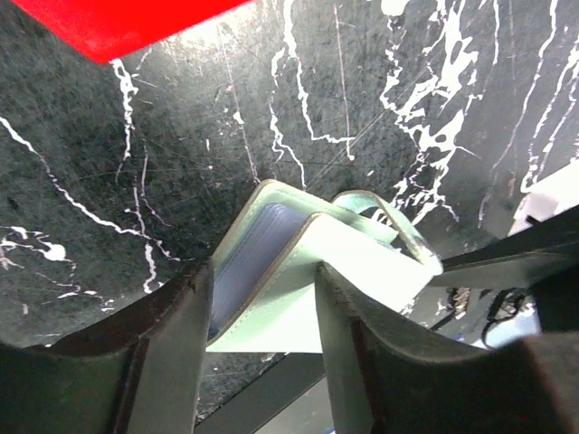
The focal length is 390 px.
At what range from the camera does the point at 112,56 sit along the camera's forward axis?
6.1cm

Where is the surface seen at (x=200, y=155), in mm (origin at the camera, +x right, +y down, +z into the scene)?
(-28, -19, 122)

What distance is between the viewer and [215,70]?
10.8 centimetres

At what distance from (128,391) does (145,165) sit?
0.070 m

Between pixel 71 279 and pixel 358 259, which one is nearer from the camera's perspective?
pixel 71 279

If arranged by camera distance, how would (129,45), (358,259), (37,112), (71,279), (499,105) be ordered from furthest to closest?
(499,105) > (358,259) > (71,279) > (37,112) > (129,45)

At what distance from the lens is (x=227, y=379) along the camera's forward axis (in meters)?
0.220

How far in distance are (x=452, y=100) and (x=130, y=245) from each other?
5.84 inches

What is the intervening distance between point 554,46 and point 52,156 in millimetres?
225

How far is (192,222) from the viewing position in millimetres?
136

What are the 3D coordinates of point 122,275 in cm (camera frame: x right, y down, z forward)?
(-5.8, 2.0, 13.3)

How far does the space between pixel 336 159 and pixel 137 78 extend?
0.084m

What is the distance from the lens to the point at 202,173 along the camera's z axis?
12.6 cm

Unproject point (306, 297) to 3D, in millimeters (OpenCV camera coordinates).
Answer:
(6, 32, 153)

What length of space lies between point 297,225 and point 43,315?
93mm

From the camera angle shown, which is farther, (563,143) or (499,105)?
(563,143)

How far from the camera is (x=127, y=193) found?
0.115 m

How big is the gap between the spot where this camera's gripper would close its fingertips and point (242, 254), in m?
0.013

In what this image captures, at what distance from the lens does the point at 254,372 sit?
234 millimetres

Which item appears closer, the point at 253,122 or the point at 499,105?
the point at 253,122

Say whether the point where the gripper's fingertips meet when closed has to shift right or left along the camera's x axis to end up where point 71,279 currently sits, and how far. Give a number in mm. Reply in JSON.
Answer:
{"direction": "left", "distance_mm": 60}

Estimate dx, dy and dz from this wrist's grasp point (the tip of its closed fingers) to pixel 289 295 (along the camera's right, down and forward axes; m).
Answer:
(0.011, 0.010, -0.003)

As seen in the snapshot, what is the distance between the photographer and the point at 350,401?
89mm

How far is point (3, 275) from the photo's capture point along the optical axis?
0.108m

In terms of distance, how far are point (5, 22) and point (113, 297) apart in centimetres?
9.2

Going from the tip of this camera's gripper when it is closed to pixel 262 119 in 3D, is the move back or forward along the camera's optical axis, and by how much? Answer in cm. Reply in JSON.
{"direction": "back", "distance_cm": 2.2}

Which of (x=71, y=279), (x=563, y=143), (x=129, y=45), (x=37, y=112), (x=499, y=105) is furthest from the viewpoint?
(x=563, y=143)
